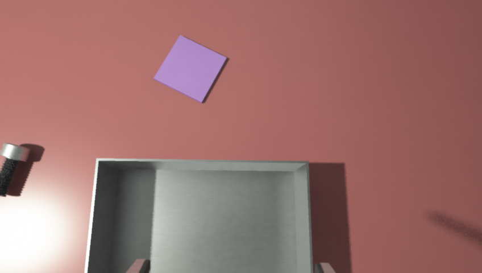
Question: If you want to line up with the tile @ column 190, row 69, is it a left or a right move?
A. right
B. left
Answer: B.

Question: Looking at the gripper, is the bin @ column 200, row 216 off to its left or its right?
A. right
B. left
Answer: B.

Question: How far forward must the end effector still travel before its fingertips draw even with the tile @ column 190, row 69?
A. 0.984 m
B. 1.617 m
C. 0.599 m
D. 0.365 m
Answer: D.

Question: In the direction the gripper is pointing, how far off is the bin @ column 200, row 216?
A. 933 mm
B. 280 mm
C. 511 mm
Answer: B.

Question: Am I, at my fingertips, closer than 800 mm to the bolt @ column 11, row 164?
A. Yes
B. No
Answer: A.

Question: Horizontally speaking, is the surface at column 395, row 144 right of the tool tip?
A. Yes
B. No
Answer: A.

